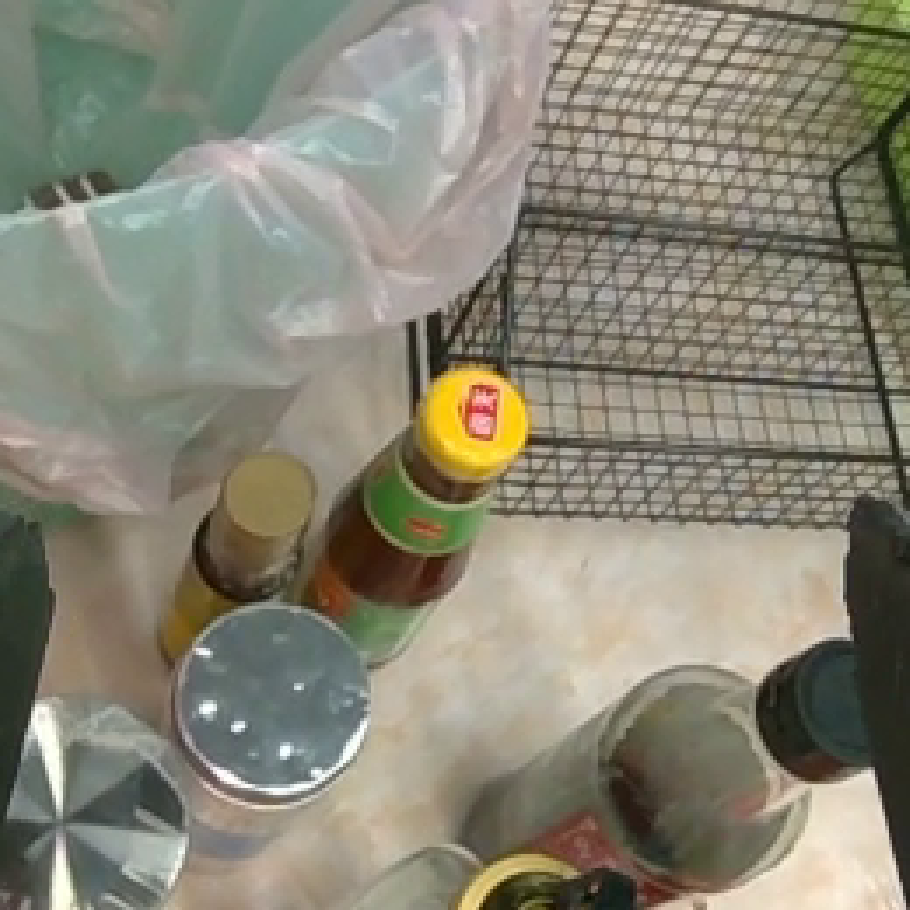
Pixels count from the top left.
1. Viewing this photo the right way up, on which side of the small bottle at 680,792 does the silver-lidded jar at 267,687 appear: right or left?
left
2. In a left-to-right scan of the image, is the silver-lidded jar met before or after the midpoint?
before
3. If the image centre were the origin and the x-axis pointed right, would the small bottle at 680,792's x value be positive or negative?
positive
